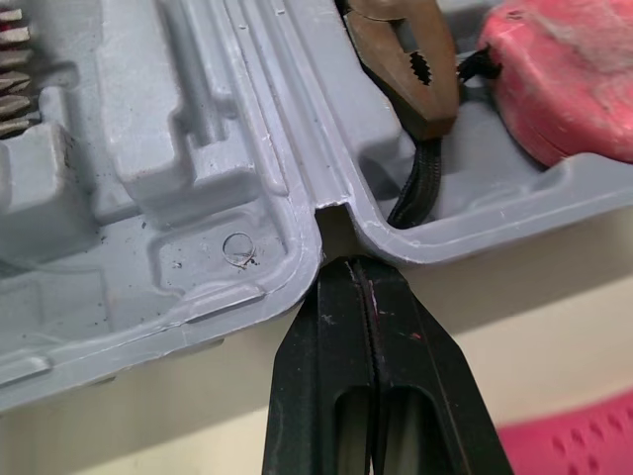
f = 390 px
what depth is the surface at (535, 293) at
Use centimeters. Estimated at 9.8 centimeters.
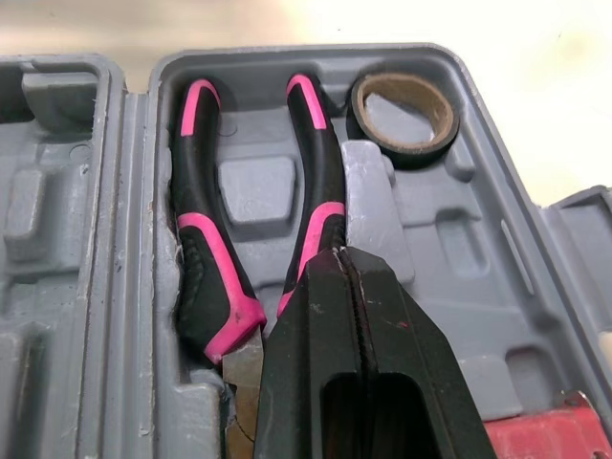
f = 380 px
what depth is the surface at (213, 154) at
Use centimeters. Estimated at 13.0 centimeters.
